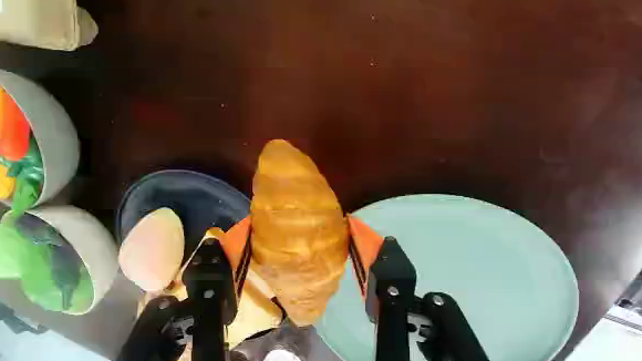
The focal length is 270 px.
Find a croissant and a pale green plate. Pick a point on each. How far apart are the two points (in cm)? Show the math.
Croissant: pixel (298, 226), depth ~ 15.4 cm
Pale green plate: pixel (473, 250), depth ~ 24.4 cm
Difference across the image ~ 16.6 cm
Depth difference = 24.4 - 15.4 = 9.0 cm
Total distance = sqrt(difference across the image**2 + depth difference**2) = sqrt(16.6**2 + 9.0**2) = 18.9 cm
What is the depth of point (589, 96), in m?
0.189
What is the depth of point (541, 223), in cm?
22.8
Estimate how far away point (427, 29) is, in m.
0.201
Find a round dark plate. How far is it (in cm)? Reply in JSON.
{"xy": [205, 202], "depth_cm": 30.9}
